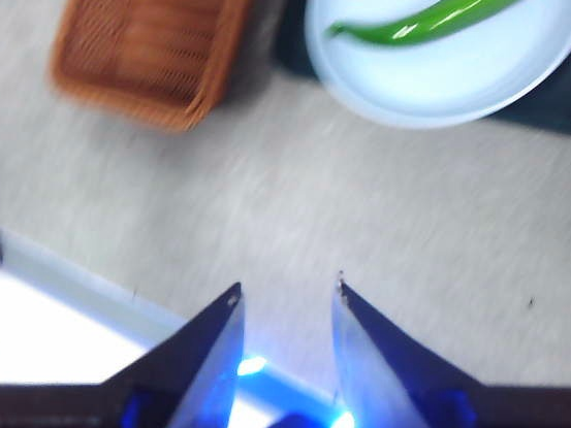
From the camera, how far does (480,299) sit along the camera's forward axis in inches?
13.38

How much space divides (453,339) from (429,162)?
0.444 ft

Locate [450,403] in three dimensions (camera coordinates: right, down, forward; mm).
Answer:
(22, 25, 62)

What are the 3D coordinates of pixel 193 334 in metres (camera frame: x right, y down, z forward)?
(-0.019, 0.025, 0.098)

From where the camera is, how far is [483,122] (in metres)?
0.352

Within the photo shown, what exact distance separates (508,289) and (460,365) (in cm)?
6.6

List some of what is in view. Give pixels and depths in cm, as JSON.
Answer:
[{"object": "plate", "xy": [405, 76], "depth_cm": 37.2}]

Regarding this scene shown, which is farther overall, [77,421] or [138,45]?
[138,45]

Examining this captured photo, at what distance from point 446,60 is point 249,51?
17.9 centimetres

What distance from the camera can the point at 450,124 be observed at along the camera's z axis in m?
0.360

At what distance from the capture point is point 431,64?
36.5cm

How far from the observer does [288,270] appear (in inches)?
15.80

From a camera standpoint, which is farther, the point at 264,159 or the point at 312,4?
the point at 264,159

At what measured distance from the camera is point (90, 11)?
0.451 m

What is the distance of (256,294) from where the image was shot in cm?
41.1

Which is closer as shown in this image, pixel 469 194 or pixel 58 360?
pixel 469 194

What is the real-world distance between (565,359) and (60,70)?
0.484 meters

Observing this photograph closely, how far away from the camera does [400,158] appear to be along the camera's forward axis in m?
0.373
